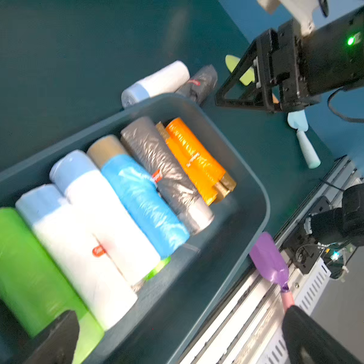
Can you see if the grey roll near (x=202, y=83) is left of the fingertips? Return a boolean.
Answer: false
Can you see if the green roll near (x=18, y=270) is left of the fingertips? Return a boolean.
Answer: true
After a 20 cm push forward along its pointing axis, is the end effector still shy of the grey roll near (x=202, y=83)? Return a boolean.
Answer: true
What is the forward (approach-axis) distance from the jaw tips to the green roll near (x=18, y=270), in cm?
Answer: 6.5 cm
